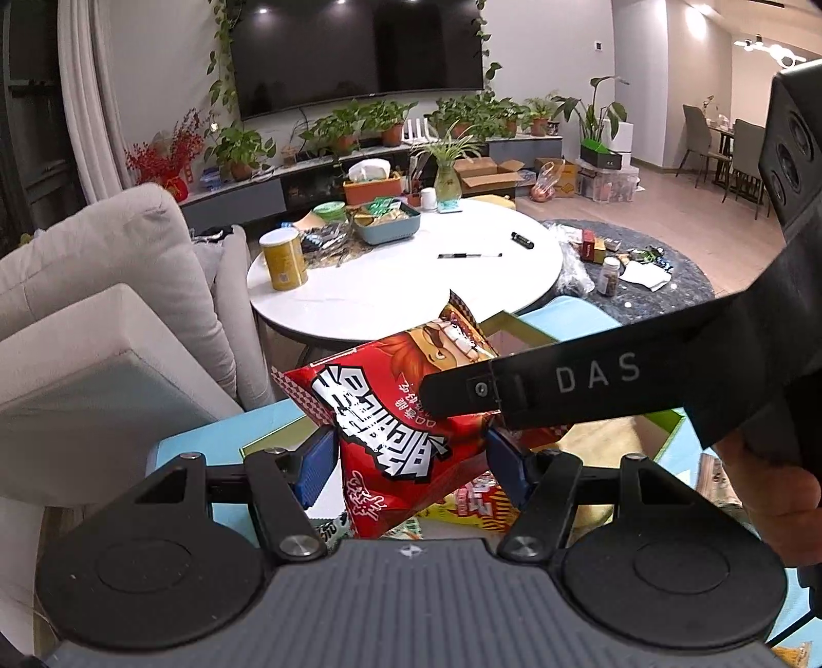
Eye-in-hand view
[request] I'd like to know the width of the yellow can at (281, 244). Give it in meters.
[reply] 0.079
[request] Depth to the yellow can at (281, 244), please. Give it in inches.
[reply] 28.7
